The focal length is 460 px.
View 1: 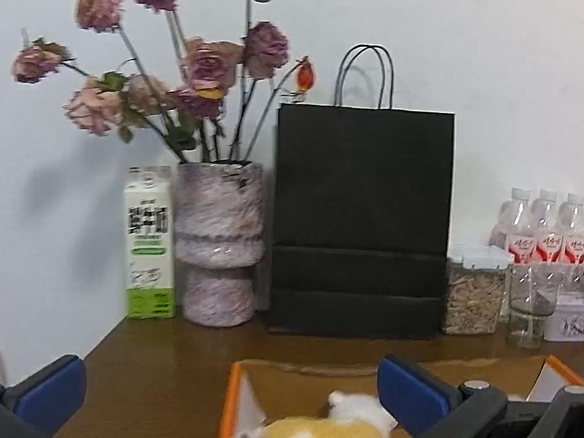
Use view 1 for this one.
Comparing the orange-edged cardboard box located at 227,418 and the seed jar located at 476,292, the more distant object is the seed jar.
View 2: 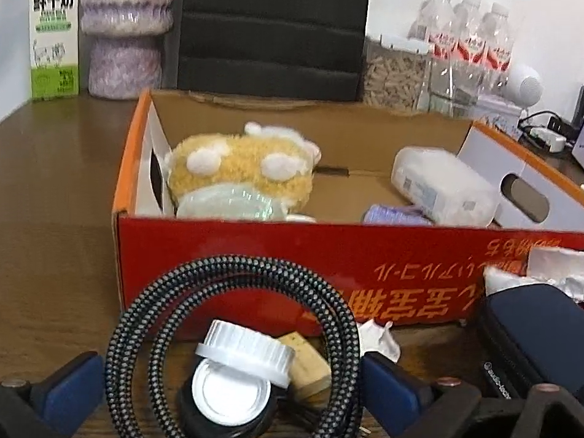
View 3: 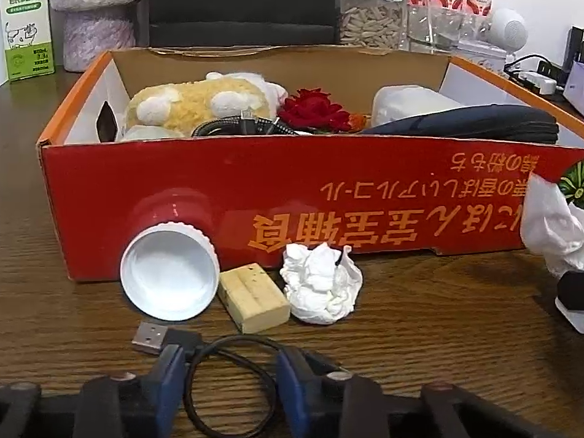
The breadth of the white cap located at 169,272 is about 42 millimetres.
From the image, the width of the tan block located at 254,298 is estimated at 24 millimetres.
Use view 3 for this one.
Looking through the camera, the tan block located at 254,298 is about 191 millimetres away.
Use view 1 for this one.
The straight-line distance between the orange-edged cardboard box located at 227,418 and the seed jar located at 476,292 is 477 millimetres.
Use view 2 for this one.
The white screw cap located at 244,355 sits 173 millimetres from the camera.
